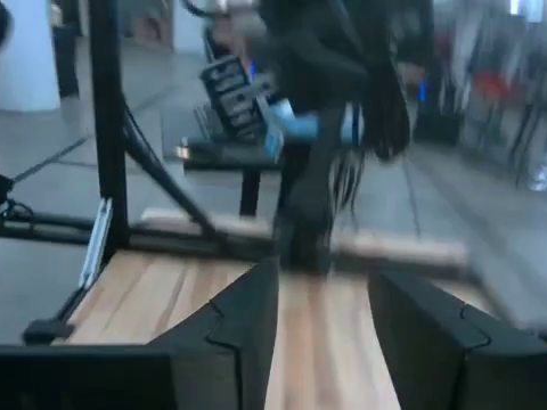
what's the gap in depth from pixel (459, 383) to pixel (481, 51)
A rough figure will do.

~4.4 m.

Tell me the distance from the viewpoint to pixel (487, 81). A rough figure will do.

~4.5 m.

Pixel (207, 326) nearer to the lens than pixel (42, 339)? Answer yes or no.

Yes.

